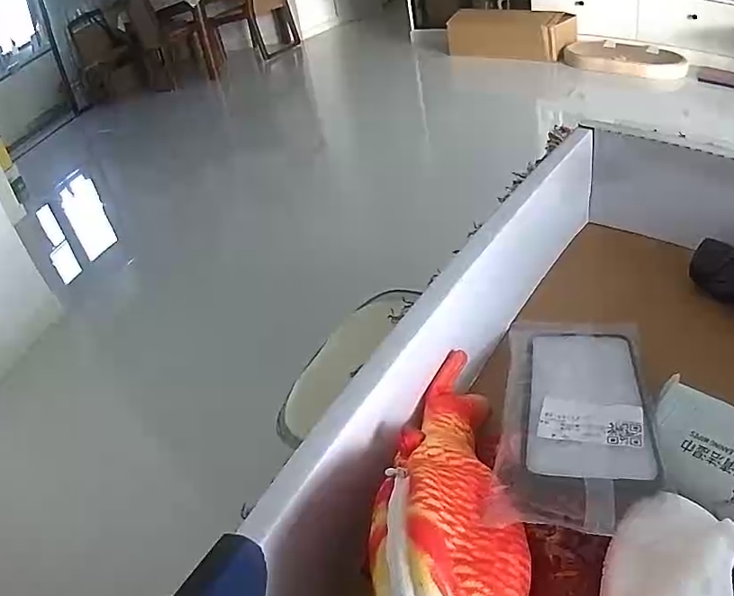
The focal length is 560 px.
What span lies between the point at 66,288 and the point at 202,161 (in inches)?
35.13

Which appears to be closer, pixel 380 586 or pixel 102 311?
pixel 380 586

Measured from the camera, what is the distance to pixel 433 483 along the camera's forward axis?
0.221 meters

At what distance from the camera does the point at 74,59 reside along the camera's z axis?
13.692ft

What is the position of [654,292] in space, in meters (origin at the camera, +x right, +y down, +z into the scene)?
(0.229, -0.009, 0.405)

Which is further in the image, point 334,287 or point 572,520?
point 334,287

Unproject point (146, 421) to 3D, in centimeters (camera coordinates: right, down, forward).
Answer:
(-59.4, 29.8, 136.1)

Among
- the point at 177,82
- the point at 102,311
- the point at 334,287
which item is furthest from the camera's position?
the point at 177,82

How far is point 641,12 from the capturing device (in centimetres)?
232.7

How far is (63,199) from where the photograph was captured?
2.794 m

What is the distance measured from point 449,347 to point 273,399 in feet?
3.412

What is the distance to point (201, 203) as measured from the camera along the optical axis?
85.81 inches

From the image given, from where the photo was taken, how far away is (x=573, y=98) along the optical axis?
2.160 metres

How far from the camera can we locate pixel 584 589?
21.4 centimetres

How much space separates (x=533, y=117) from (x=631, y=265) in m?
1.850

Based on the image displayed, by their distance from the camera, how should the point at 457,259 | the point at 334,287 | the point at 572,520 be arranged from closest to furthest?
1. the point at 572,520
2. the point at 457,259
3. the point at 334,287

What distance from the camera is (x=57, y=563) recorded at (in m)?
1.099

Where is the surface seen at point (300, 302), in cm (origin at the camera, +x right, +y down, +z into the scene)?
(-18.6, 0.9, 154.4)

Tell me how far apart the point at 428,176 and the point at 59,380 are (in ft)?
4.607

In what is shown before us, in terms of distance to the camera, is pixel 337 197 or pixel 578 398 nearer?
pixel 578 398

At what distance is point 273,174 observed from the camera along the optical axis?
7.224ft

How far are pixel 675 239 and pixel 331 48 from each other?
363.4 centimetres

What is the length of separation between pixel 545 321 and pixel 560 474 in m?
0.183
